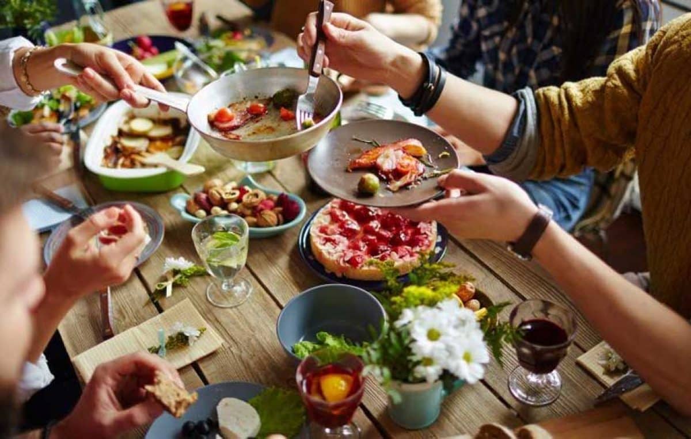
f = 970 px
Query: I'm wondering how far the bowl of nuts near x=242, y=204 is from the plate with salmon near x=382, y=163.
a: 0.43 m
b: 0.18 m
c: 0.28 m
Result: c
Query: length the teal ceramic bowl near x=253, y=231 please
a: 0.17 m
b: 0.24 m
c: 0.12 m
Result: b
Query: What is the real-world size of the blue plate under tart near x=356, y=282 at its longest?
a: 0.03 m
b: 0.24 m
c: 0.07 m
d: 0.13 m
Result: b
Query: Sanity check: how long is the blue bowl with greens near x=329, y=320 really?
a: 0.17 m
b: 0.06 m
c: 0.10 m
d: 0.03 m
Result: a
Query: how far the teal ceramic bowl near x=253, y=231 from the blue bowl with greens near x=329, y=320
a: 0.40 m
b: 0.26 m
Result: b
